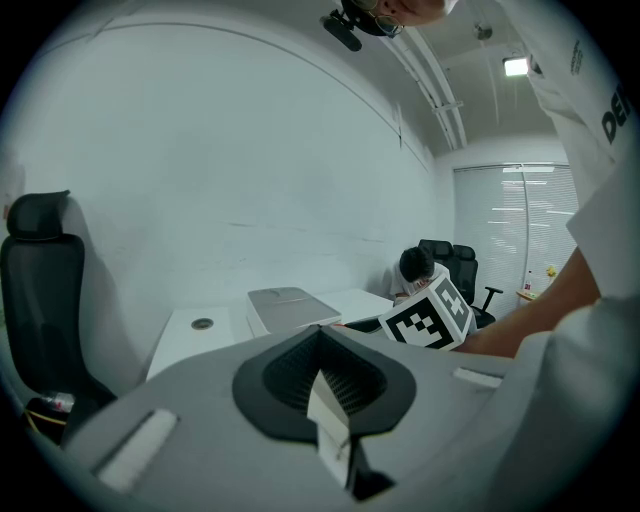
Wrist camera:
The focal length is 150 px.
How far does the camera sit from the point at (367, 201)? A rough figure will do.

93 centimeters

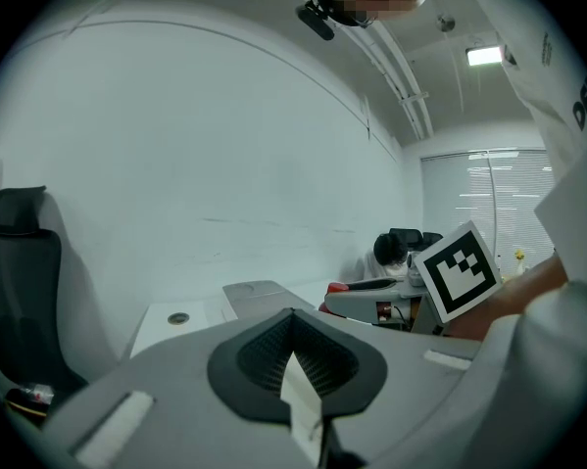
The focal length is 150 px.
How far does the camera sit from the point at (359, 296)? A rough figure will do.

15 centimeters

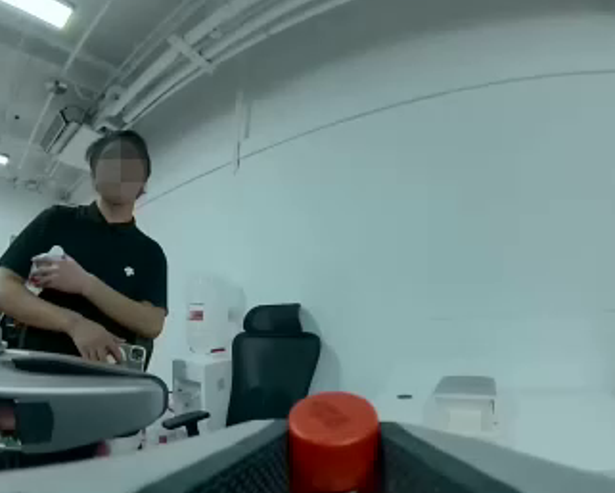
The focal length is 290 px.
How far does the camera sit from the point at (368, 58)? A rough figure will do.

162 centimeters

